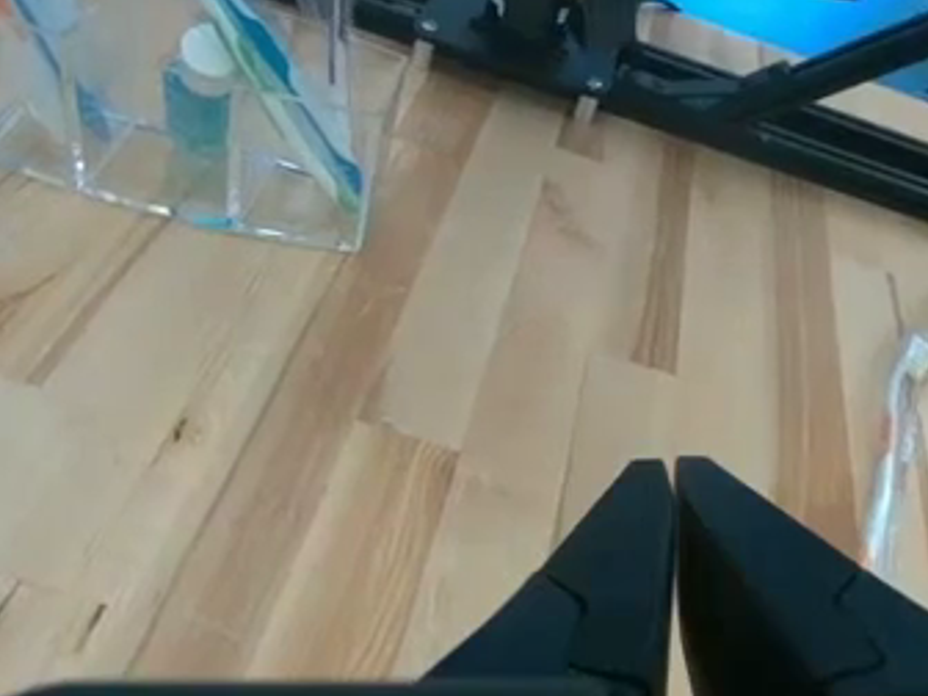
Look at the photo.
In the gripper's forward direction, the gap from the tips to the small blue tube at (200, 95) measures 28.0 centimetres.
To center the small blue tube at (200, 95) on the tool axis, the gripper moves 17.5 centimetres to the left and 2.0 centimetres up.
